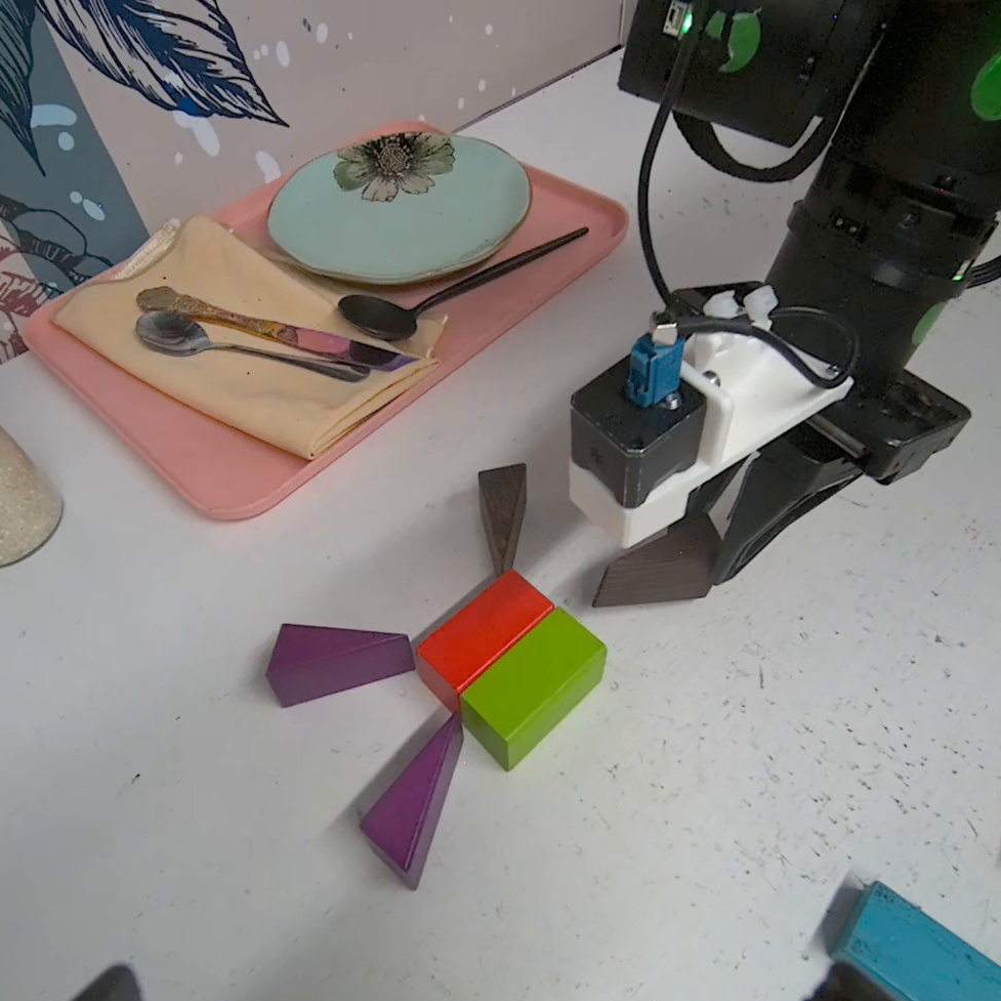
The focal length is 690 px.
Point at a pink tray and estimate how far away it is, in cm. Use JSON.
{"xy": [234, 475], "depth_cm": 40.3}
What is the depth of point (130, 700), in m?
0.332
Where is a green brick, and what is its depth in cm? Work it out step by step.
Position in the image: (520, 698)
Edges: (478, 740), (588, 631)
Size in pixels = √((588 − 478)² + (740 − 631)²) = 155 px
Real size ≈ 6.5 cm
Distance = focal length × real size / size in pixels = 690 × 6.5 / 155 = 28.9 cm
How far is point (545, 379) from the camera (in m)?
0.440
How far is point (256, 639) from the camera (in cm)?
34.6
